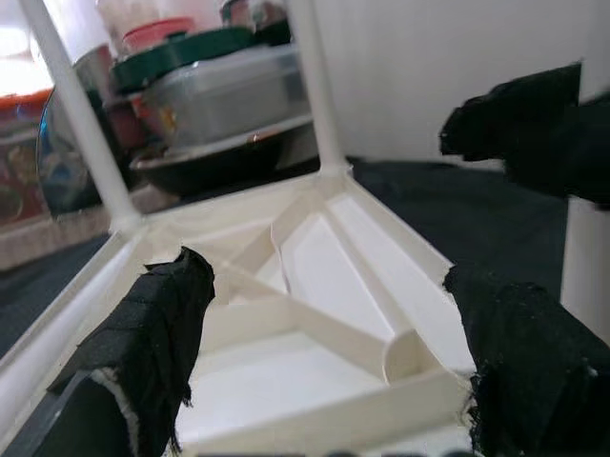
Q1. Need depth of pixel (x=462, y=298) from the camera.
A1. 4 inches

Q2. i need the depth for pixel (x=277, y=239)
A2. 17 inches

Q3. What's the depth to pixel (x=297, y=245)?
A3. 16 inches

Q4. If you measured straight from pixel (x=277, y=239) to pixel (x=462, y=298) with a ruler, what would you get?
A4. 13 inches

